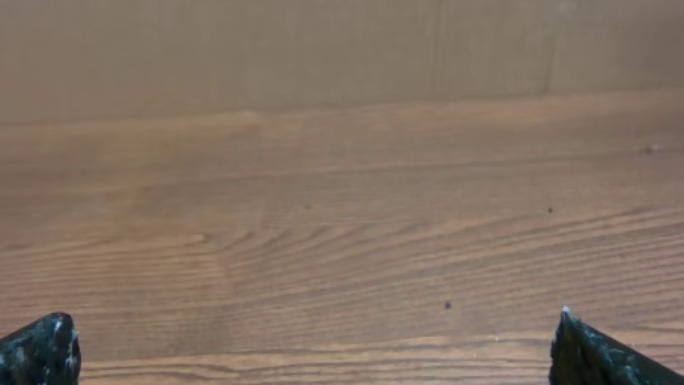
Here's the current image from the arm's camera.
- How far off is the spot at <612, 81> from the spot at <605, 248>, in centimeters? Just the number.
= 35.4
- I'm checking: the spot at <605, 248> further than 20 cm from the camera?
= yep
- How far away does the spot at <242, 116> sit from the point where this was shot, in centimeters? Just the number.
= 59.9
